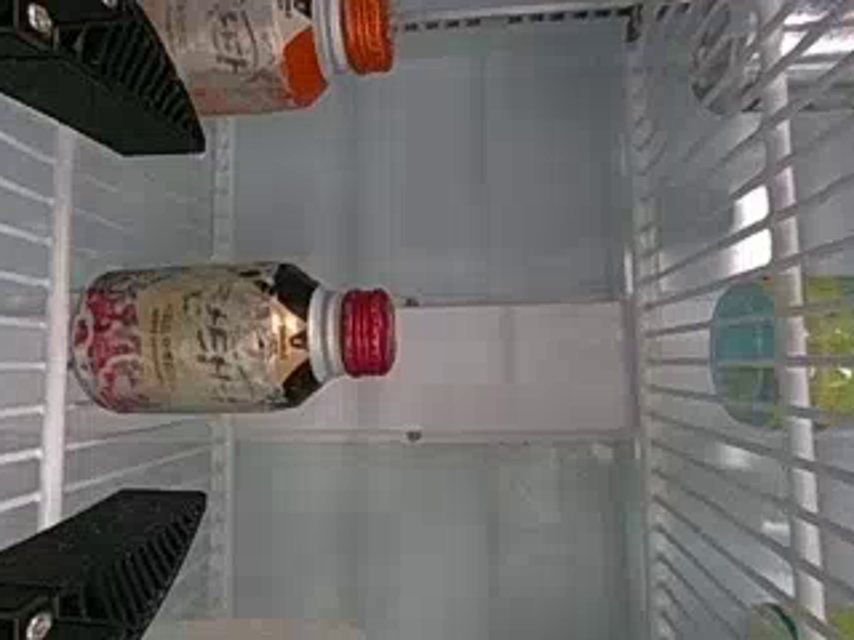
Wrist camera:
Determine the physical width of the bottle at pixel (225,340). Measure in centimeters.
5.9 cm
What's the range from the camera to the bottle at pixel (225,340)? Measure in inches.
8.8 in
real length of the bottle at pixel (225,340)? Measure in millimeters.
129 mm
